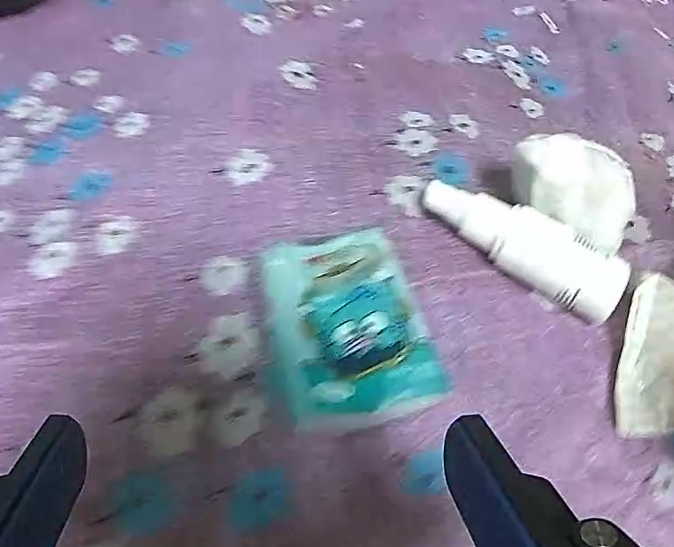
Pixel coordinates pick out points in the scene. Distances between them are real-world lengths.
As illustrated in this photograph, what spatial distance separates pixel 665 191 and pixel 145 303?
0.309 meters

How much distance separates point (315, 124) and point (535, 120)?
0.146 metres

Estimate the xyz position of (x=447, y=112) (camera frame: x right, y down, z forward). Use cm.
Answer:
(6.9, -9.7, 31.9)

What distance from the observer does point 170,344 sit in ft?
0.660

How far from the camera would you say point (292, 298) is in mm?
198

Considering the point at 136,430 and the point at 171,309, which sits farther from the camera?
the point at 171,309

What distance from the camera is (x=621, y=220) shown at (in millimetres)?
236

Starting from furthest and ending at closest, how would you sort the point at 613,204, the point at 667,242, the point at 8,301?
the point at 667,242
the point at 613,204
the point at 8,301

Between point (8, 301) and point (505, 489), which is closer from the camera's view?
point (505, 489)

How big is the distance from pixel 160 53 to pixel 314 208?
17.9 centimetres

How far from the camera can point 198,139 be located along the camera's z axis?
279 millimetres

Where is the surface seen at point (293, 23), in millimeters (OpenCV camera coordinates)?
(-28, -187, 378)

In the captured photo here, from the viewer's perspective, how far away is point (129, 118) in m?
0.288

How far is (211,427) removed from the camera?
0.183 m

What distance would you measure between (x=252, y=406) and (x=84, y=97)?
0.752 feet

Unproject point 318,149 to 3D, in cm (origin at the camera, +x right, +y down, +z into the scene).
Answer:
(-0.9, -6.5, 28.3)

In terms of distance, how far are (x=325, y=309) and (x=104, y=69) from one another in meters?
0.244

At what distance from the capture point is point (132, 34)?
354 millimetres

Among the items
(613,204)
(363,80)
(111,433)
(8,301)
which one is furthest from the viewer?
(363,80)

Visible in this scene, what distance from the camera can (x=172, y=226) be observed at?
240 mm

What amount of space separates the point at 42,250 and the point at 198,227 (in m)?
0.074

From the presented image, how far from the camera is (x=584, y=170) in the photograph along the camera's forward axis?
0.762 ft

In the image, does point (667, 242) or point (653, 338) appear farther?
point (667, 242)
